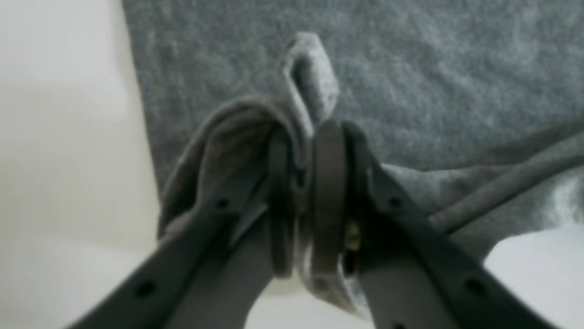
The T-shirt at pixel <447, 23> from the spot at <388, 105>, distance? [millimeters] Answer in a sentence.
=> The direct distance between the T-shirt at pixel <447, 23> and the spot at <388, 105> works out to 51 mm.
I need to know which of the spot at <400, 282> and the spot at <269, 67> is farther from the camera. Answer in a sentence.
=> Seen from the camera, of the spot at <400, 282> and the spot at <269, 67> the further one is the spot at <269, 67>.
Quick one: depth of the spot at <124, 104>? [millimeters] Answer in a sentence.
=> From the viewpoint of this photo, the spot at <124, 104> is 181 mm away.
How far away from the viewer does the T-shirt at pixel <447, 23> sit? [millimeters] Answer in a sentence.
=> In camera coordinates, the T-shirt at pixel <447, 23> has a depth of 175 mm.
